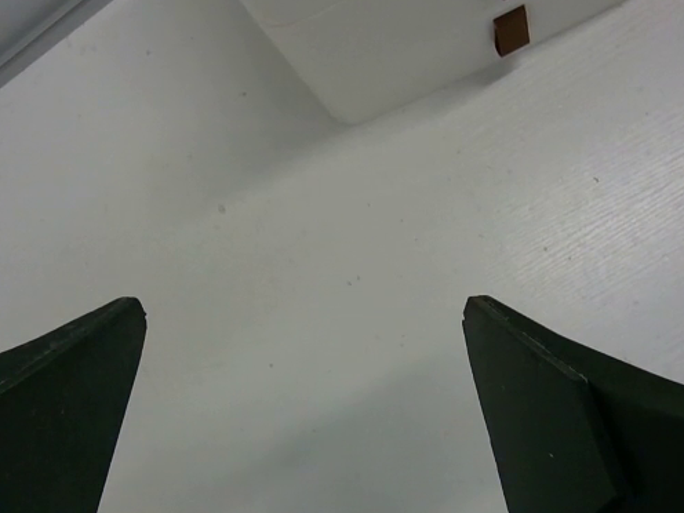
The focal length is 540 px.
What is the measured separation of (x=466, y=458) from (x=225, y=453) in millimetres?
178

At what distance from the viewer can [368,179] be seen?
0.40m

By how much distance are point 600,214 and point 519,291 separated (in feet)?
0.24

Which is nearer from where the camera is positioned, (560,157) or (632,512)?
(632,512)

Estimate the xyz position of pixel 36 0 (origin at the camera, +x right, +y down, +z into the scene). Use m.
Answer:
(-0.309, -0.258, 0.523)

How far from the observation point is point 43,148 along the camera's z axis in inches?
19.26

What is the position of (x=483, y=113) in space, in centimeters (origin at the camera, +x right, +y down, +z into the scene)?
(10.1, -10.2, 38.7)

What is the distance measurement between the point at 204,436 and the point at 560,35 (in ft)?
1.29

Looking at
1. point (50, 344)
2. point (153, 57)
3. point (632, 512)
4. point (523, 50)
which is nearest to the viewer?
point (632, 512)

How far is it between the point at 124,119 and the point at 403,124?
9.80 inches

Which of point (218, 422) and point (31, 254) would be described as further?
point (31, 254)

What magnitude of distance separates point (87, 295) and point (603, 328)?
1.317ft

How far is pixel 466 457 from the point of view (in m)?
0.36

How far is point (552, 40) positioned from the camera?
14.98 inches

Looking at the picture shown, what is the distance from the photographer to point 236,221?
428 millimetres

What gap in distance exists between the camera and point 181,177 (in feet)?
1.46

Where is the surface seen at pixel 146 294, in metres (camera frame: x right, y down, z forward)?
(-0.162, 0.031, 0.441)

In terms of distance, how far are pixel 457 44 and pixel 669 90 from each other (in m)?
0.15

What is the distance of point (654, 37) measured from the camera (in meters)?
0.36

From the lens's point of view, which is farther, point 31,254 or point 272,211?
point 31,254

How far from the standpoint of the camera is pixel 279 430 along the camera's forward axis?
1.306 ft

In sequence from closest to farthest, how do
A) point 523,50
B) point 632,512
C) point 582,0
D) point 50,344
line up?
1. point 632,512
2. point 50,344
3. point 582,0
4. point 523,50

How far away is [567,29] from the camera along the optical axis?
37.8cm
